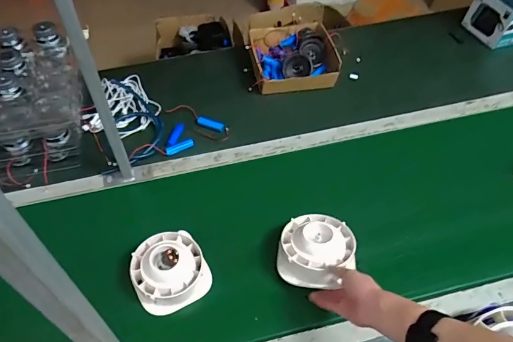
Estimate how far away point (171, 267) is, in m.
0.643
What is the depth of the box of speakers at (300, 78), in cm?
103.3
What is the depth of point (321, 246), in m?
0.636
